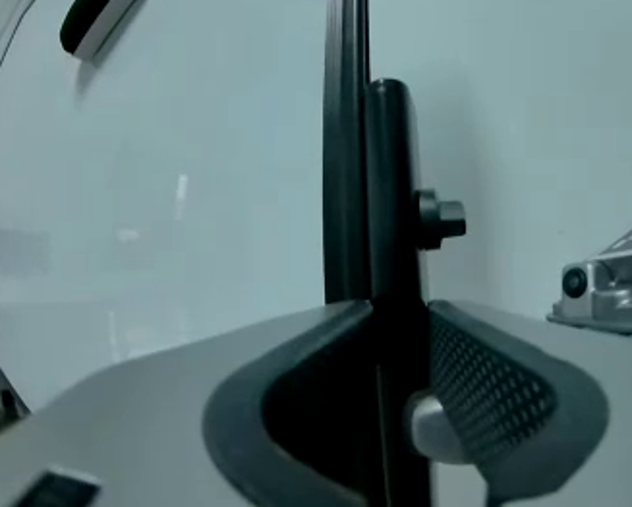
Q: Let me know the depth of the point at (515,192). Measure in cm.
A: 42.8 centimeters
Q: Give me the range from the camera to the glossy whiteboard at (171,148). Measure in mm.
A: 794 millimeters
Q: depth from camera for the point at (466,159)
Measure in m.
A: 0.464 meters
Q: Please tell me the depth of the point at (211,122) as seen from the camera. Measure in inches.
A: 28.2 inches
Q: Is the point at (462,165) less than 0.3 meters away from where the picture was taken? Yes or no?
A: no
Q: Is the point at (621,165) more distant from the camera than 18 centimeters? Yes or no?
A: yes
